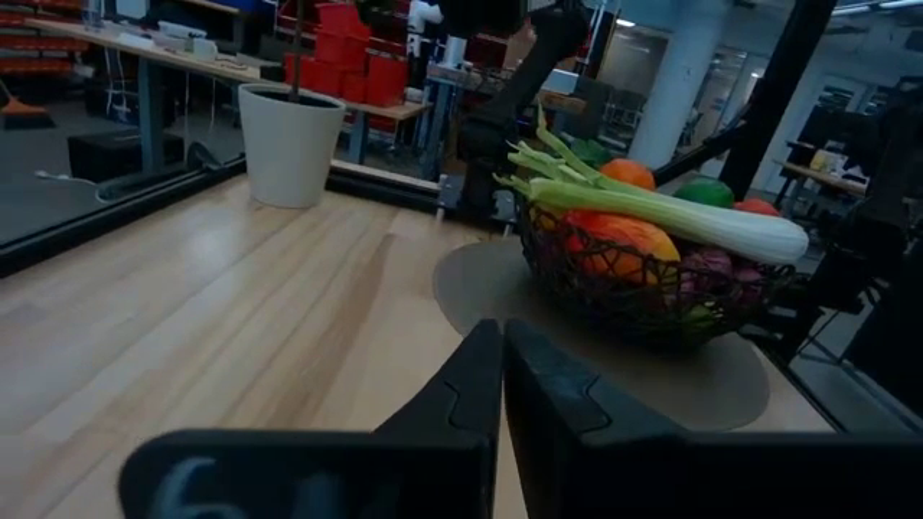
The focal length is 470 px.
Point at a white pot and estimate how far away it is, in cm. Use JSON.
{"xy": [293, 144], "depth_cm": 57.8}
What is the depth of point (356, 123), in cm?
228.0
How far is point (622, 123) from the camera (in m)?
5.03
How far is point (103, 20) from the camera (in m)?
2.39
